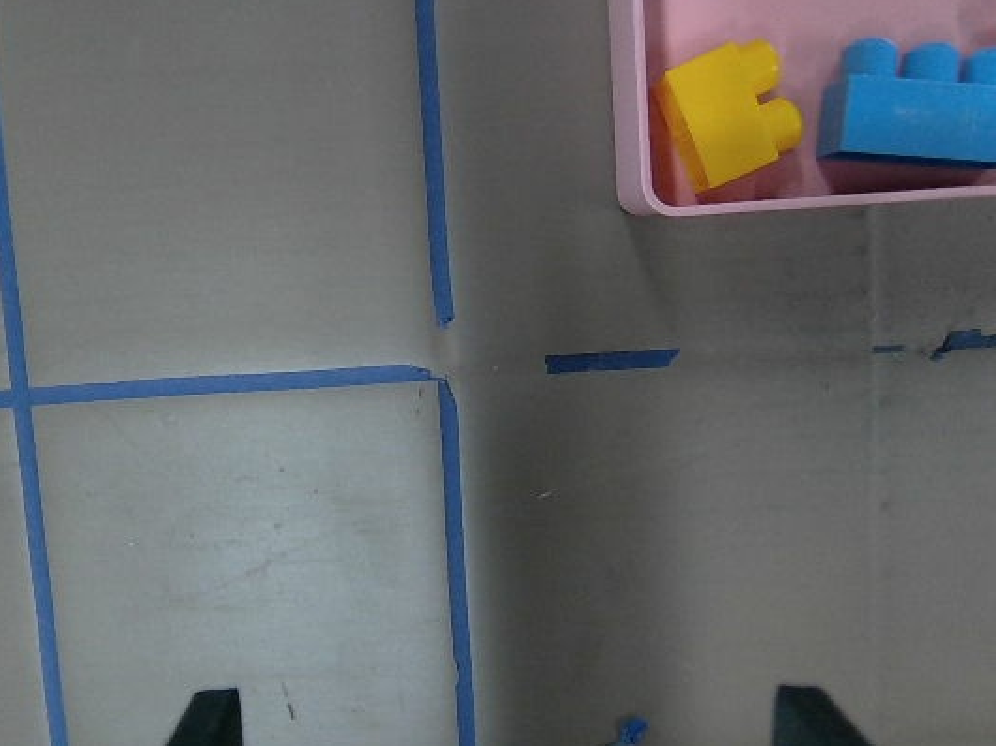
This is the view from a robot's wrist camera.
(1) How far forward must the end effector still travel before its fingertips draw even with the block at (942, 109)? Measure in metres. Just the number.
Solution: 0.297
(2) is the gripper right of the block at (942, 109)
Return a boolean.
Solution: false
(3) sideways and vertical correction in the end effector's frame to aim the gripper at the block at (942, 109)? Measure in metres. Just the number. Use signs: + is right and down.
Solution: (0.234, -0.163)
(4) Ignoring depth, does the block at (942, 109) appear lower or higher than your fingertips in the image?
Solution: higher
